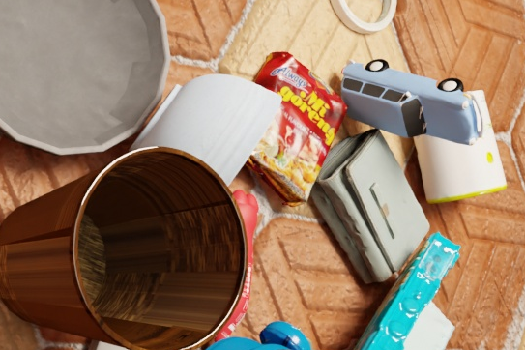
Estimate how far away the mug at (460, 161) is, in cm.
93.6
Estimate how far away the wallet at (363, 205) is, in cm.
87.7
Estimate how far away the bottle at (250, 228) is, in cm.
76.6
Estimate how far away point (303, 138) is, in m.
0.81
